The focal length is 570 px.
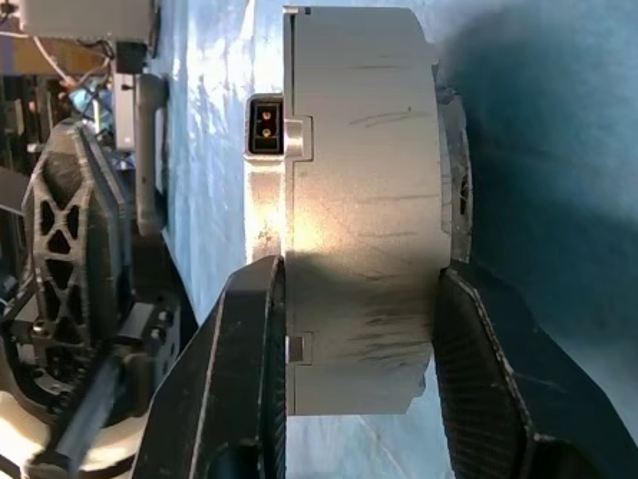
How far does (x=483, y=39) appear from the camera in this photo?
12.4cm

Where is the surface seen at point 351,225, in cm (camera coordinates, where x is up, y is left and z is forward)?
(0.2, -0.5, 9.0)

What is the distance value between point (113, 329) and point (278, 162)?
0.105 m

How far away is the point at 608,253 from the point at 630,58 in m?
0.033

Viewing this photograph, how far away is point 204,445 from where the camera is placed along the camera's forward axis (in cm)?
5.9

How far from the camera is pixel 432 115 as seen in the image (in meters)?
0.092

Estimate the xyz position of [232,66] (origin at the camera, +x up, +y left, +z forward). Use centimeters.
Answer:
(10.9, 5.4, 35.1)

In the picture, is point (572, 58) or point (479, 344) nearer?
point (479, 344)

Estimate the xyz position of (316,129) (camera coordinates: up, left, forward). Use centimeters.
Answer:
(1.8, 0.1, 9.1)

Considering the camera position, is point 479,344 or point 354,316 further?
point 354,316

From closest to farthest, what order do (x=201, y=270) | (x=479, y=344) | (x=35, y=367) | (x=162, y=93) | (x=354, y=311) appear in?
(x=479, y=344) < (x=354, y=311) < (x=35, y=367) < (x=201, y=270) < (x=162, y=93)

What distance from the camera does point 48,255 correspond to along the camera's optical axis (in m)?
0.157

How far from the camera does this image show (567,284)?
109 mm

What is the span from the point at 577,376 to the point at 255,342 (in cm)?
3.8

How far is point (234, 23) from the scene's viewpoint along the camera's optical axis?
344 mm

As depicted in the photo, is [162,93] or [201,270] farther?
[162,93]

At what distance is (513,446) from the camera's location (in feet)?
0.207

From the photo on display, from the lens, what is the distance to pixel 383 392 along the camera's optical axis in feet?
0.341

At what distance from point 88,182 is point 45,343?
0.060m

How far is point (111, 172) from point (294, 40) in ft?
0.237

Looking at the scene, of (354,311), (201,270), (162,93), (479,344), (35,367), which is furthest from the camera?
(162,93)

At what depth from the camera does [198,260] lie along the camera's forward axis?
523 mm

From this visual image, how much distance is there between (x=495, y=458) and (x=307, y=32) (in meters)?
0.074
